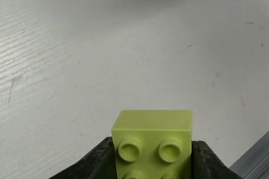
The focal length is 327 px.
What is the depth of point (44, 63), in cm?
31.0
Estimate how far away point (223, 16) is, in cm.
43.6
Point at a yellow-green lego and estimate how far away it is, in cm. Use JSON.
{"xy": [154, 152], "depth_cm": 13.2}
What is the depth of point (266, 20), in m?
0.48
